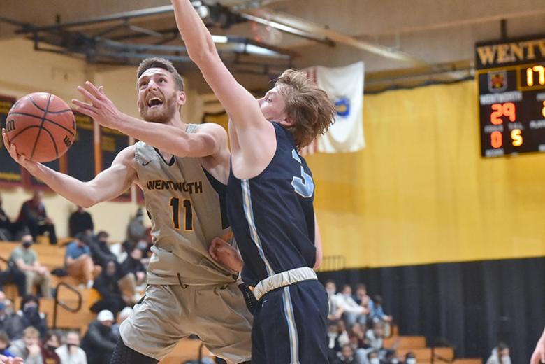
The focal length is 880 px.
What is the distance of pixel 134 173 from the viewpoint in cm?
511

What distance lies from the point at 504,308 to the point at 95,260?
8649 millimetres

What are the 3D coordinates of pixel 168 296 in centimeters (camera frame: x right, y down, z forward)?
(-58, 64, 494)

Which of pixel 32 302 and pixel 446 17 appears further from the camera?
pixel 446 17

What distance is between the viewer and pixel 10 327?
11.5m

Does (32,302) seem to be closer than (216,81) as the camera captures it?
No

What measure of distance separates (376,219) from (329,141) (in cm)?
353

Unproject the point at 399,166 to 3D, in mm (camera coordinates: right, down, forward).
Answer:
(2787, -330, 19359)

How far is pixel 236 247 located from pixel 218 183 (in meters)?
0.38

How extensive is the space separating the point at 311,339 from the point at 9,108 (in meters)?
13.4

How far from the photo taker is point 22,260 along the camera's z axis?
14.2m

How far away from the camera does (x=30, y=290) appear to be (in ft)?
46.2

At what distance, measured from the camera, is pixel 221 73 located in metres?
3.99

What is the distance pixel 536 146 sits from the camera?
1410cm

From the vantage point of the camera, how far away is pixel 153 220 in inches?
197

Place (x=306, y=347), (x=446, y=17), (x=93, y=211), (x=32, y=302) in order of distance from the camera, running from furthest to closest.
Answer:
(x=93, y=211)
(x=446, y=17)
(x=32, y=302)
(x=306, y=347)

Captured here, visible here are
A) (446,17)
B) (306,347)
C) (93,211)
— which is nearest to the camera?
(306,347)

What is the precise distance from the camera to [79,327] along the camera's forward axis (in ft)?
46.0

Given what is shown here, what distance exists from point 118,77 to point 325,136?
15.5ft

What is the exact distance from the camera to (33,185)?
16.8 metres

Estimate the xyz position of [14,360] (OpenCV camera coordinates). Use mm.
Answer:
(-1239, 856, 4227)

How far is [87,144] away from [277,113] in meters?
13.7

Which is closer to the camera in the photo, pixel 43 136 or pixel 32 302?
pixel 43 136
